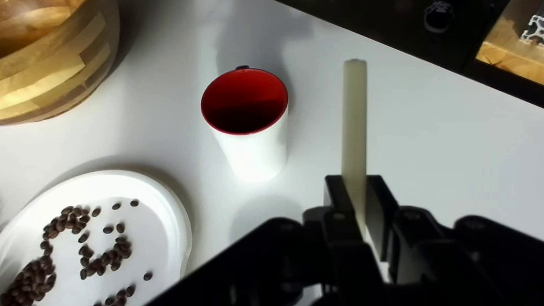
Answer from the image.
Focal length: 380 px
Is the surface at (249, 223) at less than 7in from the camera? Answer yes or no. No.
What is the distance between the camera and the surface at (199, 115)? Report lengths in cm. 52.3cm.
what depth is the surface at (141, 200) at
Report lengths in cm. 45.5cm.
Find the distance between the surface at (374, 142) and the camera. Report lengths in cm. 46.7cm.
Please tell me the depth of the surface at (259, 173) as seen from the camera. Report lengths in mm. 437mm.
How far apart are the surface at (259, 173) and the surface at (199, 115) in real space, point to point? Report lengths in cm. 14.2cm.
